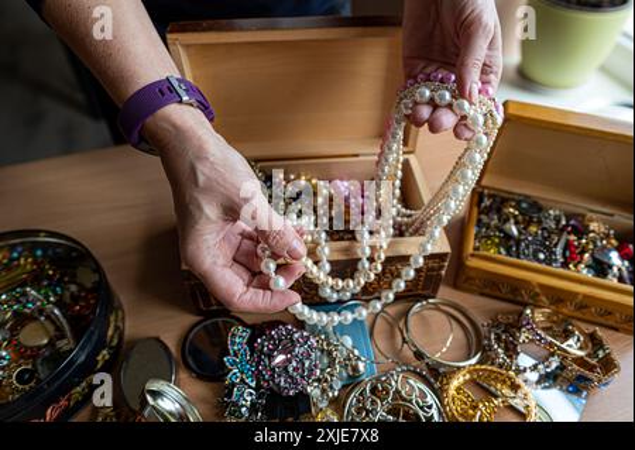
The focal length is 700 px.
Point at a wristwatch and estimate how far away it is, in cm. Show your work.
Position in the image: (157, 103)
Opposite edges: (120, 127), (198, 88)
Size in pixels = sqrt((198 - 120)^2 + (127 - 88)^2) = 87 px
Actual size: about 6.0 cm
Depth = focal length * actual size / size in pixels = 700 * 6.0 / 87 = 48.3 cm
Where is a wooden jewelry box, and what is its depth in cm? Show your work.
Position in the image: (309, 116)
Opposite edges: (239, 20), (436, 291)
Size in pixels = sqrt((436 - 239)^2 + (291 - 20)^2) = 335 px
Actual size: about 28.8 cm
Depth = focal length * actual size / size in pixels = 700 * 28.8 / 335 = 60.2 cm
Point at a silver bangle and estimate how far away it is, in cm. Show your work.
Position in the image: (460, 319)
Opposite edges: (408, 313), (481, 350)
Size in pixels = sqrt((481 - 408)^2 + (350 - 313)^2) = 82 px
Actual size: about 6.8 cm
Depth = focal length * actual size / size in pixels = 700 * 6.8 / 82 = 58.0 cm
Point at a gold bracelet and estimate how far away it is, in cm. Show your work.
Position in the image: (488, 404)
Opposite edges: (443, 392), (532, 397)
Size in pixels = sqrt((532 - 443)^2 + (397 - 392)^2) = 89 px
Actual size: about 6.8 cm
Depth = focal length * actual size / size in pixels = 700 * 6.8 / 89 = 53.5 cm
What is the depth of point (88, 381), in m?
0.517
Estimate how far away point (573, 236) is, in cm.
62.7
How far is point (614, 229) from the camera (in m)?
0.644
